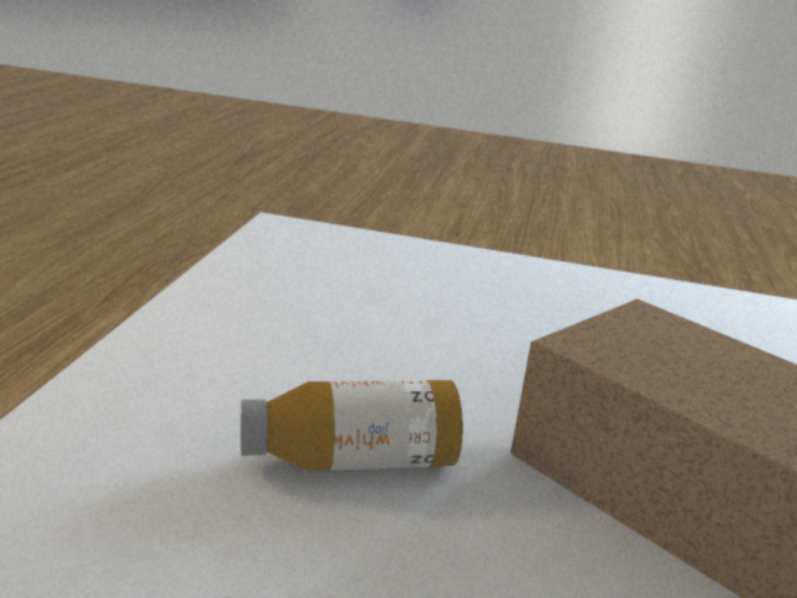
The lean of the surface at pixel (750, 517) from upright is 0°.
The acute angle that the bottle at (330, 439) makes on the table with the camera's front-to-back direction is 77°.
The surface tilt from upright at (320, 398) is 71°.
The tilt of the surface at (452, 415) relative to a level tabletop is 48°.
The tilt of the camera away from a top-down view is 66°.
